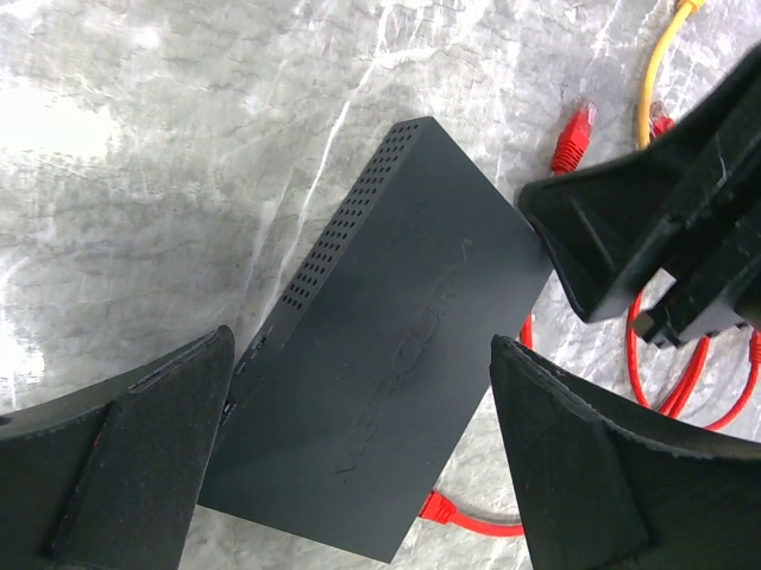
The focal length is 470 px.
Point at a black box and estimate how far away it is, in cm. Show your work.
Position in the image: (360, 382)
Edge pixels: (279, 527), (477, 169)
Apparent size = sqrt((477 - 279)^2 + (527 - 169)^2) = 409 px
Real size: about 15.6 cm
Distance from the camera = focal length * real size / apparent size = 470 * 15.6 / 409 = 17.9 cm
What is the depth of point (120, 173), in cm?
14.7
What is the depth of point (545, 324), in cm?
26.4
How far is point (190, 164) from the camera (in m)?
0.16
